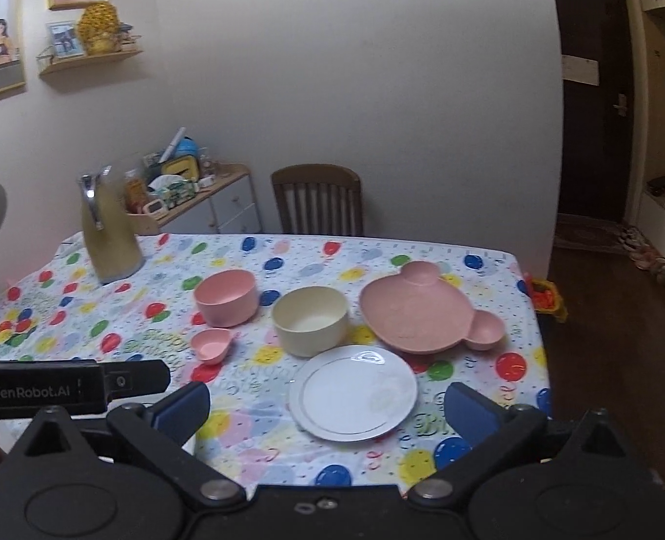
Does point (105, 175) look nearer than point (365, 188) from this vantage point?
Yes

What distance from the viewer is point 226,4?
3.838 ft

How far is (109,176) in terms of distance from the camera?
3.627ft

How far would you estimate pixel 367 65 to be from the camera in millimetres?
1181

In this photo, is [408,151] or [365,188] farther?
[365,188]

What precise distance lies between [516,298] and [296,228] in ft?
3.860

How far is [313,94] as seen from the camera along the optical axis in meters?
1.301

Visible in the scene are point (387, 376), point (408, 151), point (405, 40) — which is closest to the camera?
point (387, 376)

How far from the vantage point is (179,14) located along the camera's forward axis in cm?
123.0

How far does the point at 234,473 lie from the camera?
33.8cm

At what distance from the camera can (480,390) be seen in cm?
39.7

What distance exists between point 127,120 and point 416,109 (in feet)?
3.745

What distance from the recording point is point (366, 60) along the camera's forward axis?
1.172 meters

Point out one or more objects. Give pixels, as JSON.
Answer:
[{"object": "thin gold ring", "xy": [353, 394]}]

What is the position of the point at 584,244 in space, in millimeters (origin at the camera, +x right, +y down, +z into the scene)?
(1793, -217, 2139)

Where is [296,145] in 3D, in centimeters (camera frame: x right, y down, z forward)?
(-14.7, -51.1, 143.0)

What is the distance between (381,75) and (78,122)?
112.9 centimetres

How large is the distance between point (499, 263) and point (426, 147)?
2.511ft
